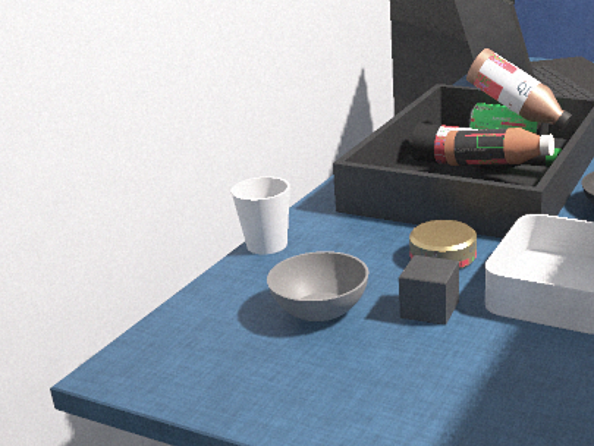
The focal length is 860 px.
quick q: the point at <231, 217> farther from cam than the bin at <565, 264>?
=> yes
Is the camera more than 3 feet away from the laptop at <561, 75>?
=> yes
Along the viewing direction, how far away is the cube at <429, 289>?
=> 3.1 feet
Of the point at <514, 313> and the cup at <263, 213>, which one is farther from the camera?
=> the cup at <263, 213>
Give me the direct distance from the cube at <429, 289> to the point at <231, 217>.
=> 2.4 feet
